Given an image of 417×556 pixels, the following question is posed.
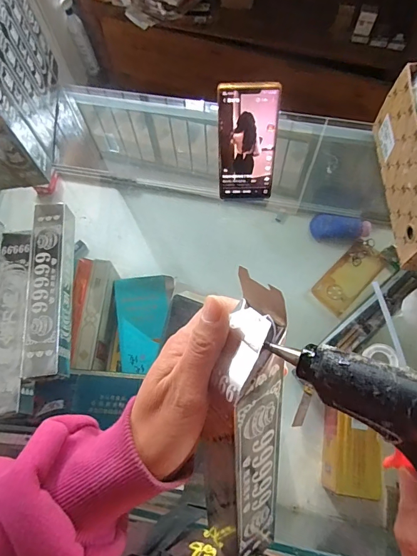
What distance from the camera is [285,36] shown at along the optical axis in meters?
1.281

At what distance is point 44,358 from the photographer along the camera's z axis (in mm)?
430

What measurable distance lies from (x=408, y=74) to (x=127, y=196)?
21.23 inches

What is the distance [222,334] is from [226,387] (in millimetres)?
30

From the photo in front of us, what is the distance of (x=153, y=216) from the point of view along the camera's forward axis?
785 mm

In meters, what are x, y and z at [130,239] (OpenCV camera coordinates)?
(-0.161, -0.080, 0.775)

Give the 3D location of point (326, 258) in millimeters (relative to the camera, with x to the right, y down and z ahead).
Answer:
(237, -40, 754)

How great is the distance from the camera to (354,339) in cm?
60.9

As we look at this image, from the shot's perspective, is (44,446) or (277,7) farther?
(277,7)

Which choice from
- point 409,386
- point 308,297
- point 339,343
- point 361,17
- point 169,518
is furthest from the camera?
point 361,17

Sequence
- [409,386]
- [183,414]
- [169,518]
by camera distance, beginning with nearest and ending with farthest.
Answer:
[409,386] → [183,414] → [169,518]

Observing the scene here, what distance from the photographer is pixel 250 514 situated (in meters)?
0.272

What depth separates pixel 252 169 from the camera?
0.501 m

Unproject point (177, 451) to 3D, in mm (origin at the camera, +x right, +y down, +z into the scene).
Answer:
(-17, 97, 210)

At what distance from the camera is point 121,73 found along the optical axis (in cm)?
147.2

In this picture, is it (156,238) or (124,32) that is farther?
(124,32)

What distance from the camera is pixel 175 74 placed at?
139.7cm

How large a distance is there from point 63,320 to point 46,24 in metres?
1.293

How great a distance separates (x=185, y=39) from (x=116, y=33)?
0.251 m

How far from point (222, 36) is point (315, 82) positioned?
1.193 ft

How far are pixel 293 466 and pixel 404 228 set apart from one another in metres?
0.417

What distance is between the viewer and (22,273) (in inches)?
18.50

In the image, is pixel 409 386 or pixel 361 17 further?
pixel 361 17
